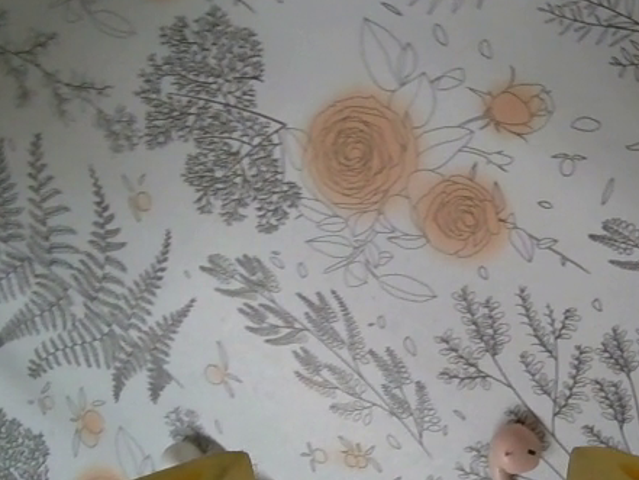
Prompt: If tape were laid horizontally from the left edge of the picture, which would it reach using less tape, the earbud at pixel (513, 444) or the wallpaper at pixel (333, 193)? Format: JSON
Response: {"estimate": "the wallpaper"}

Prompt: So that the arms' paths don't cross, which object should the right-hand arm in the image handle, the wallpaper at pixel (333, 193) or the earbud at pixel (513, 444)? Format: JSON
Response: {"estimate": "the earbud"}

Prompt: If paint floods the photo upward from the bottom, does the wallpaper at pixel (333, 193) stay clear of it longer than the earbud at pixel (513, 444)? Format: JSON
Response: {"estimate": "yes"}

